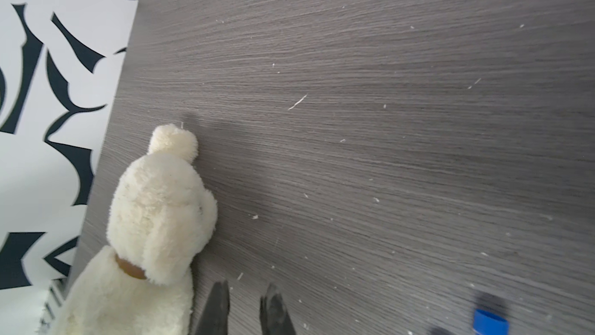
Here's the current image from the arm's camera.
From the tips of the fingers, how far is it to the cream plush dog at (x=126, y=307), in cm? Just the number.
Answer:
22.5
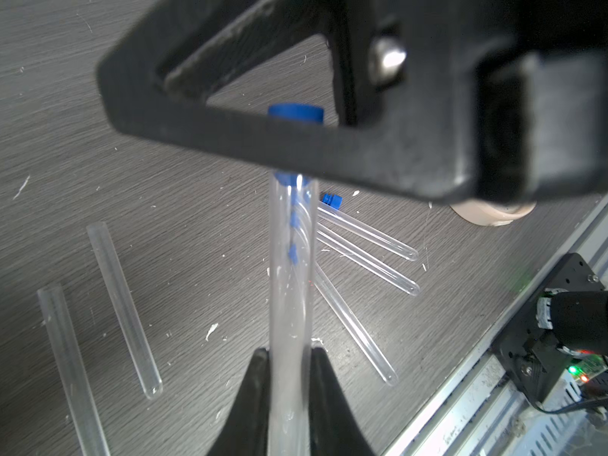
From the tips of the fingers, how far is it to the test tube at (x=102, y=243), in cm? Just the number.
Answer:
22.1
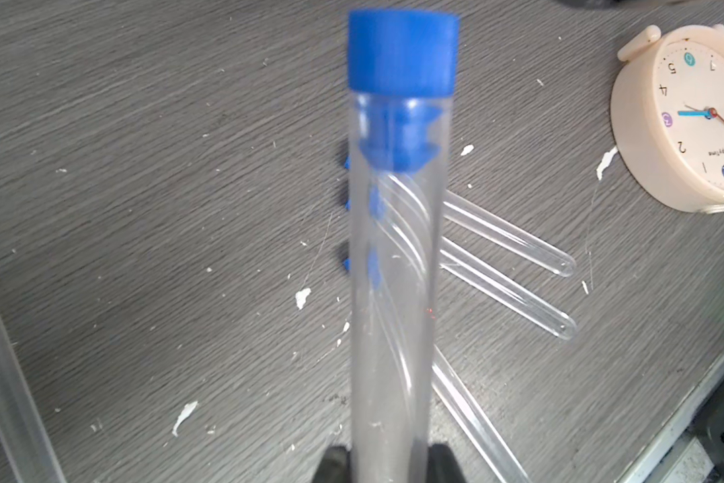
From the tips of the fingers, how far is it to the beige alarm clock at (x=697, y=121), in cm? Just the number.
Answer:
33.4
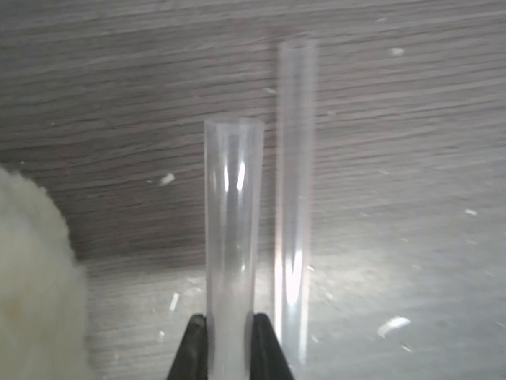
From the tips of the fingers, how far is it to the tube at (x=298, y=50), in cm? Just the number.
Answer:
11.4
